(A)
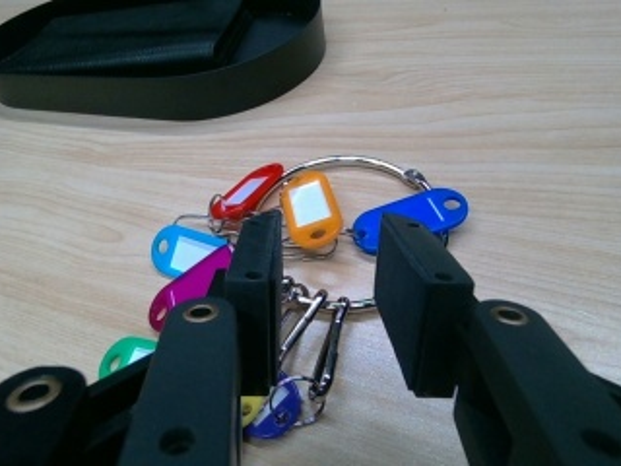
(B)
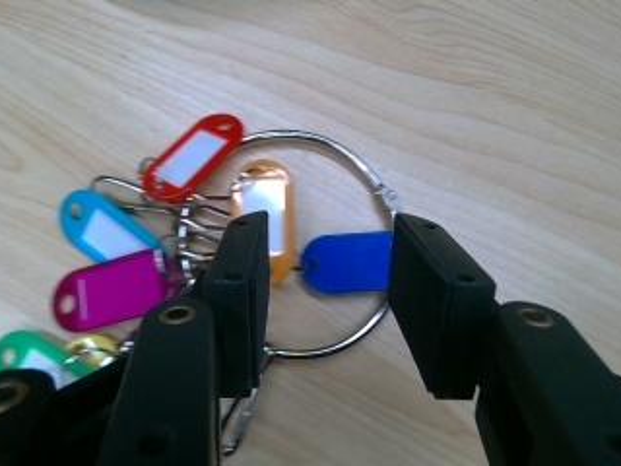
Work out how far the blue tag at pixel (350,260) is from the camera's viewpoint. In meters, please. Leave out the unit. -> 0.155
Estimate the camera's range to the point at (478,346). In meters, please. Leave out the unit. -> 0.077
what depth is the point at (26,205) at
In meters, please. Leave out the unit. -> 0.152
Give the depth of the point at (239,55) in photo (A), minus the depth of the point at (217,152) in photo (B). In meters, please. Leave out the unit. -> 0.152
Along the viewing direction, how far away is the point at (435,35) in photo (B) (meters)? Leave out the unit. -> 0.199
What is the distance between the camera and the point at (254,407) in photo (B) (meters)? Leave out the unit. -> 0.145
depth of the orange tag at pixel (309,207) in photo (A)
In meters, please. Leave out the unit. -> 0.174
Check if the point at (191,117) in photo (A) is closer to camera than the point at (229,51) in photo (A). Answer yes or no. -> Yes
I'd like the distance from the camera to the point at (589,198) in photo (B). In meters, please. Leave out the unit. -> 0.187
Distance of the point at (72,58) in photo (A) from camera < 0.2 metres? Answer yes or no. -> No
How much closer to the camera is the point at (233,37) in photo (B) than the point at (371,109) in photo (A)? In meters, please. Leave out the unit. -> 0.059
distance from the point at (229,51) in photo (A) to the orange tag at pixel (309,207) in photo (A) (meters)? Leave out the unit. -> 0.187
